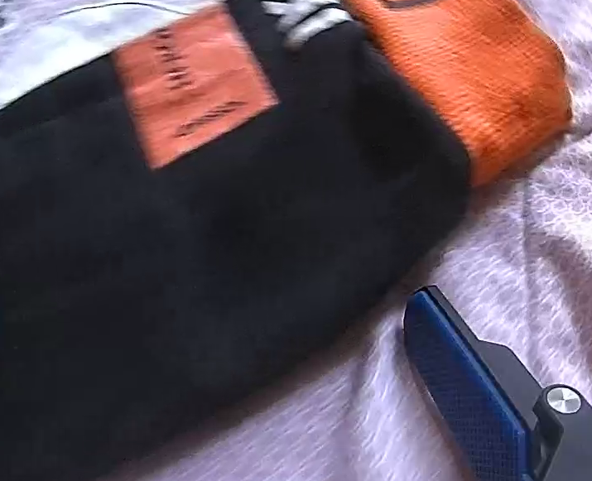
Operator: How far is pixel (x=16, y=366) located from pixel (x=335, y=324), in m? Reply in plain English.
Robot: The distance from pixel (x=16, y=366) to pixel (x=335, y=324) is 0.085 m.
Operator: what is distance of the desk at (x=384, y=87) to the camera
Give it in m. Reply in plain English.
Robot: I can't spot any desk.
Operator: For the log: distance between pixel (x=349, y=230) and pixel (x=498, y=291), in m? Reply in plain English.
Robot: A string stretched from pixel (x=349, y=230) to pixel (x=498, y=291) would measure 0.041 m.
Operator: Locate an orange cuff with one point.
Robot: (x=460, y=53)
